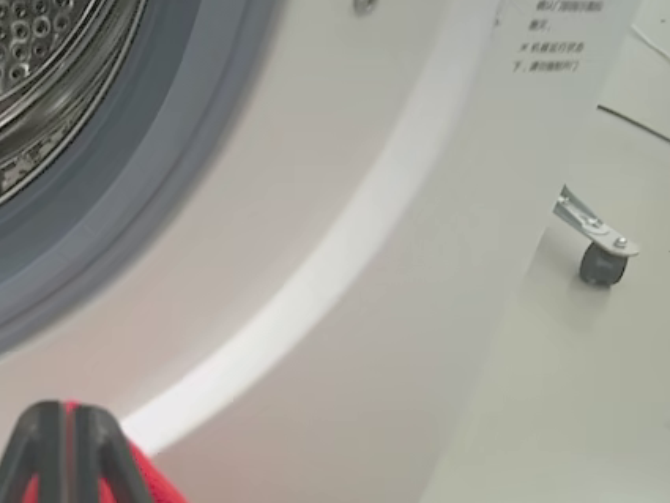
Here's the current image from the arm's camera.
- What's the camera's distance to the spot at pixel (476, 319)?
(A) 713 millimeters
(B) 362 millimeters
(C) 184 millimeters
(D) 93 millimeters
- (B) 362 millimeters
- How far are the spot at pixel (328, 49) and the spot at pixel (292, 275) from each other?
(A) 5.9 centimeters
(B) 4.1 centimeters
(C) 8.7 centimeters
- (C) 8.7 centimeters
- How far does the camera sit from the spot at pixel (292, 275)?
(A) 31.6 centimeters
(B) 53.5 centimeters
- (A) 31.6 centimeters
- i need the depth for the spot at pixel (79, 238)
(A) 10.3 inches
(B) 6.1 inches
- (A) 10.3 inches
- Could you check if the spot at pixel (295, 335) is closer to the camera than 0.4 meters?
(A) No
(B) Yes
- (B) Yes
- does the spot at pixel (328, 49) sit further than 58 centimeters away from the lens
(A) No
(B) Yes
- (A) No
